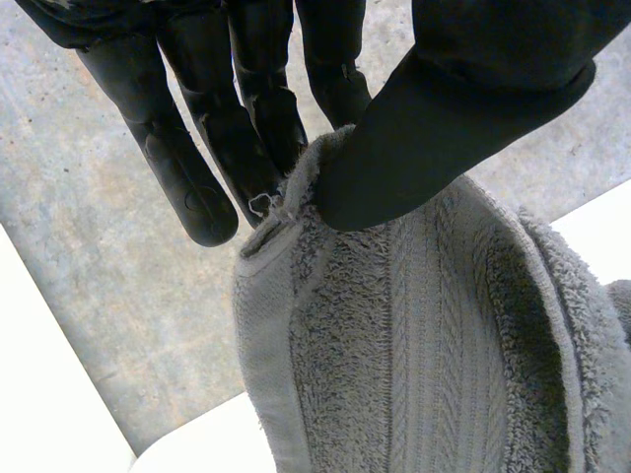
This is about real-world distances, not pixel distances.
The distance separating the spot at (57,66) and the spot at (11,189) is roughly 212 mm.
The distance between the lens and the spot at (100,207) is 636 mm.
The depth of the spot at (114,138) is 635 mm.
A string stretched from the spot at (571,123) to the spot at (100,207) would measure 891 mm.
